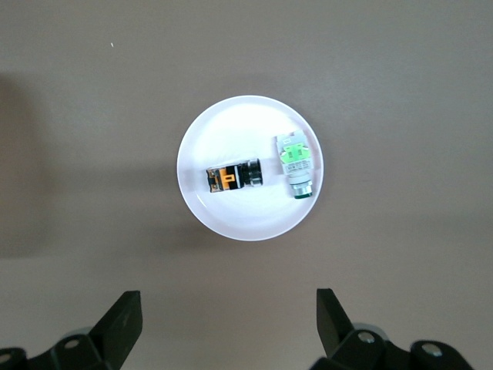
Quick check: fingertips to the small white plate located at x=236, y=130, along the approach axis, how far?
231 millimeters forward.
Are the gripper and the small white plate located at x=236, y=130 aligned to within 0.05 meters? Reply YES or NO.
NO
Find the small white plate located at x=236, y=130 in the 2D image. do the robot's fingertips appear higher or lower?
Lower.
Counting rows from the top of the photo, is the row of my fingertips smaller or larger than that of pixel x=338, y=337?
Smaller.
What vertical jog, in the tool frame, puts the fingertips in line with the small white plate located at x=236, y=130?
105 millimeters up.
